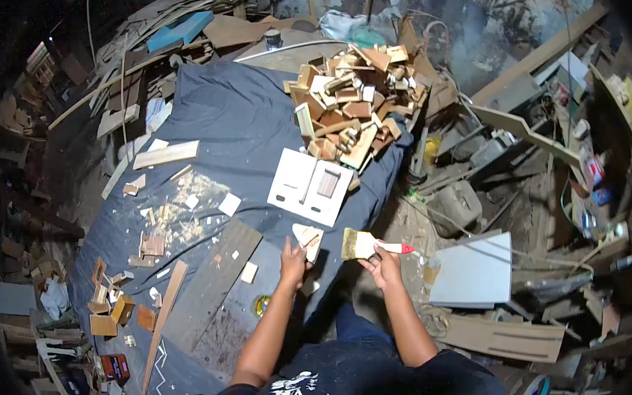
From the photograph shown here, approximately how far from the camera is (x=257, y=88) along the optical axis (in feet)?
3.462

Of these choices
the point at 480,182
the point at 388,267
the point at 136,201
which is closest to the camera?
the point at 388,267

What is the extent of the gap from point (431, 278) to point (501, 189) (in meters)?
0.937

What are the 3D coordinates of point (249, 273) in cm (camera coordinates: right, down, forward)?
(-23.0, 25.6, 72.7)

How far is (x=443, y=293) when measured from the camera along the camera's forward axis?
3.730ft

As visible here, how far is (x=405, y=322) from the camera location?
422mm

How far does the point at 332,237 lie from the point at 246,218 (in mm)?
326

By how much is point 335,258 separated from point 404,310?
345 mm

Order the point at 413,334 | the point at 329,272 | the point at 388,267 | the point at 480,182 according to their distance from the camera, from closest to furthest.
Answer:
the point at 413,334, the point at 388,267, the point at 329,272, the point at 480,182

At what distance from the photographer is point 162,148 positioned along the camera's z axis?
946mm

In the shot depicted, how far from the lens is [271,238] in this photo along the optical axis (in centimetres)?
78.3

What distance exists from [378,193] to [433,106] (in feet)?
3.053

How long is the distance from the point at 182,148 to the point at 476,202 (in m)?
1.702

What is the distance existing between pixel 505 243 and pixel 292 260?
1.088m

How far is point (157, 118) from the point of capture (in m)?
1.484

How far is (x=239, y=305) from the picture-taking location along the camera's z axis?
687mm

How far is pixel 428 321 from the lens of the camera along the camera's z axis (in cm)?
122.3

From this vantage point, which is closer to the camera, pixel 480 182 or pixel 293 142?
pixel 293 142

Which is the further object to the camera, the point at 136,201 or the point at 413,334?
the point at 136,201

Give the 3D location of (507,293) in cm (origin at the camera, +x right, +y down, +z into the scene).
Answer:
(94.6, 46.1, 75.3)

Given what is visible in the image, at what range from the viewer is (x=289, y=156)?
81.4 cm

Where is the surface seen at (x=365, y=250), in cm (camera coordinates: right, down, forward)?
(12.7, 13.6, 57.1)
